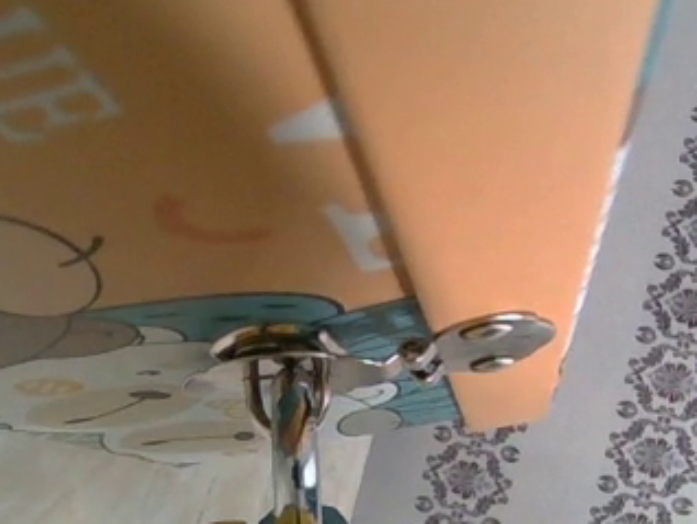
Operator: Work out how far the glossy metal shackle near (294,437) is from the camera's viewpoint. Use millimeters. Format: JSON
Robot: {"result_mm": 79}
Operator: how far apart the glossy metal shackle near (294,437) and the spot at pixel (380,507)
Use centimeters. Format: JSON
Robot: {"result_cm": 66.3}
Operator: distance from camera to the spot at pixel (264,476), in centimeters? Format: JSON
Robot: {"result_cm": 41.3}
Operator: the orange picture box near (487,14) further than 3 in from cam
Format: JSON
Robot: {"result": false}
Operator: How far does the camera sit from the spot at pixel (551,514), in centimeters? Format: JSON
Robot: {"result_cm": 68.9}
